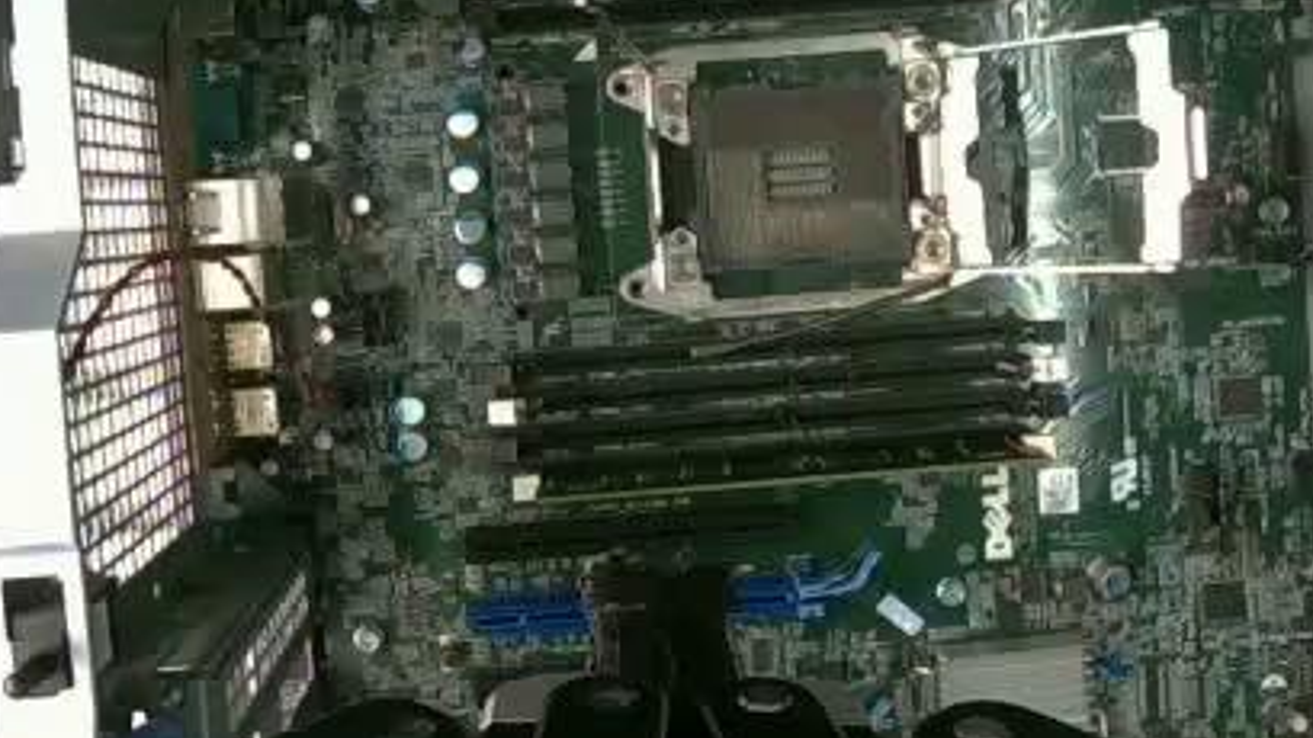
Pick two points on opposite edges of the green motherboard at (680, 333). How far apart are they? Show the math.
Physical span ≈ 30.1 cm
Edge pixels: (212, 352), (1300, 308)
Span in the image = sqrt((1300 - 212)^2 + (352 - 308)^2) = 1089 px
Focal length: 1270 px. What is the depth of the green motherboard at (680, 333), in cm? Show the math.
Distance = focal length * physical span / span in the image = 1270 * 30.1 / 1089 = 35.1 cm
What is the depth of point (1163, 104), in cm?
30.5
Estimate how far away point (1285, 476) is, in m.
0.356
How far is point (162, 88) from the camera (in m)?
0.315
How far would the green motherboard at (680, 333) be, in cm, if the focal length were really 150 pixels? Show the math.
Distance = focal length * physical span / span in the image = 150 * 30.1 / 1089 = 4.1 cm
